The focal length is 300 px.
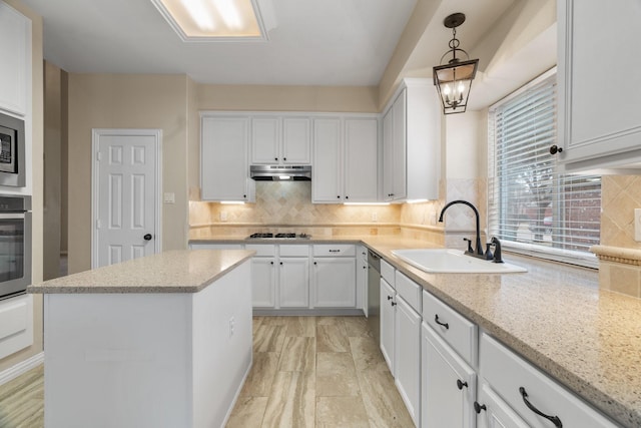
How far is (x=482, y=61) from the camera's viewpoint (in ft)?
6.96

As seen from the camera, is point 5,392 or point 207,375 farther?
point 5,392

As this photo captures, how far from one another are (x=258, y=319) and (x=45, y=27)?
3.40 m

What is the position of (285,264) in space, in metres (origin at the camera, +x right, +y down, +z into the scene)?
(-0.40, 0.58, 3.47)

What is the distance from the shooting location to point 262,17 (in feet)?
7.15

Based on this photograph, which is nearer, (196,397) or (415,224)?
(196,397)

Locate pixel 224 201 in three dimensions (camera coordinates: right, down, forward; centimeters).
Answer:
(-120, -15, 375)

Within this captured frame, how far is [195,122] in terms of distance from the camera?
143 inches

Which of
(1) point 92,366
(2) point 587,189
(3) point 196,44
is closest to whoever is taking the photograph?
(1) point 92,366

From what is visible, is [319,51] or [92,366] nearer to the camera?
[92,366]

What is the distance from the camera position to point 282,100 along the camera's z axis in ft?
12.2

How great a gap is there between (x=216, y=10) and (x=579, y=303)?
272cm

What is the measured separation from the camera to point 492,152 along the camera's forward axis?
2461mm

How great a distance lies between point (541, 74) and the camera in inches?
75.2

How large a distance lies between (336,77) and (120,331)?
3.23m

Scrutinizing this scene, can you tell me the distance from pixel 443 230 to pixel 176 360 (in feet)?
7.11

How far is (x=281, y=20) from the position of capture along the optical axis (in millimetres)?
2459

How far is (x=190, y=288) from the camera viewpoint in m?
1.24

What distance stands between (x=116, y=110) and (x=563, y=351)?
13.9ft

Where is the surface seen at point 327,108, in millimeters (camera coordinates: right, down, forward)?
(81, -1312, 3717)

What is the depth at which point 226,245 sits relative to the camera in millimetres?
3463

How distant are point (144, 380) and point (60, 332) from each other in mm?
404

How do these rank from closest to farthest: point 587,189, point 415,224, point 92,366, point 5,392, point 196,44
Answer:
1. point 92,366
2. point 587,189
3. point 5,392
4. point 196,44
5. point 415,224
